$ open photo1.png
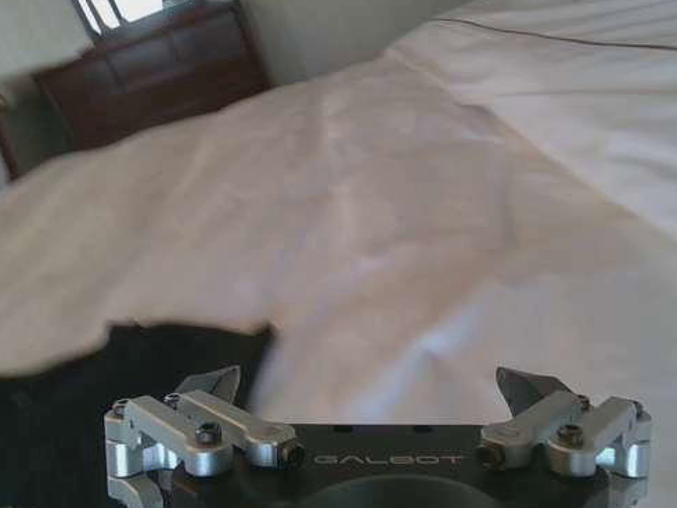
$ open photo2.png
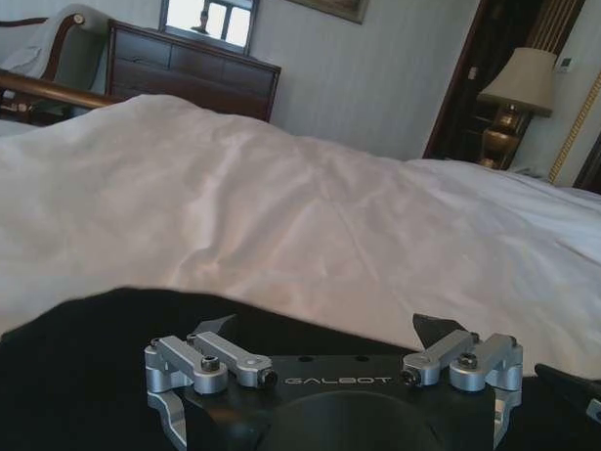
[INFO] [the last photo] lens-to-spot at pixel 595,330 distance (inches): 18.7
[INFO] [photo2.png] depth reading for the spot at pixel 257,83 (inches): 110.3
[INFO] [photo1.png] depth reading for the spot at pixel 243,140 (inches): 43.1
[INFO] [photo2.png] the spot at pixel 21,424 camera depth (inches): 6.9
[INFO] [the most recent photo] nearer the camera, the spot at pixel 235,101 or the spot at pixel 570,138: spot at pixel 570,138
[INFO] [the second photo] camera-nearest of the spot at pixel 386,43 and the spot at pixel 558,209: spot at pixel 558,209
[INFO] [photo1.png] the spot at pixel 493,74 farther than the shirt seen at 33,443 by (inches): 13.2
